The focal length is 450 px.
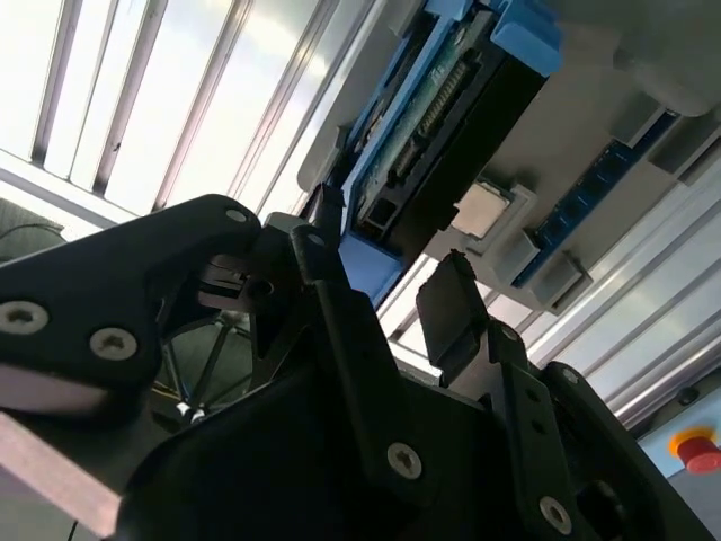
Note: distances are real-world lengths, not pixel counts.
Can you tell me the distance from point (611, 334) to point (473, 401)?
315mm

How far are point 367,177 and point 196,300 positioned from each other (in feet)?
0.26

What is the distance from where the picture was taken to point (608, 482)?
0.303 feet

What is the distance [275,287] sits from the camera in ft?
0.35

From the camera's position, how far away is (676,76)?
0.12 m

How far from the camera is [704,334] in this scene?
1.158 feet

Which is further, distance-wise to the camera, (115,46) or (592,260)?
(592,260)

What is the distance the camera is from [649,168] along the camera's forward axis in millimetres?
275

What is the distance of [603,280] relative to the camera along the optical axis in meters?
0.33

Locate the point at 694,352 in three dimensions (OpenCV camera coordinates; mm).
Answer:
(277, 69, 363)

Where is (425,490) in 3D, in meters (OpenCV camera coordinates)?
(0.009, 0.031, 0.062)

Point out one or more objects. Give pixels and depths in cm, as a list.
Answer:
- disk [445, 125]: 12.0 cm
- red button [699, 450]: 35.2 cm

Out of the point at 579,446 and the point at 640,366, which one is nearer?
the point at 579,446

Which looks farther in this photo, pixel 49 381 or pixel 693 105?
pixel 693 105

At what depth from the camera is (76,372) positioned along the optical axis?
5.8 centimetres

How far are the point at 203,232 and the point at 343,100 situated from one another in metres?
0.19

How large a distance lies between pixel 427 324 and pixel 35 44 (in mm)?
279

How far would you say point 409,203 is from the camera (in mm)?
133
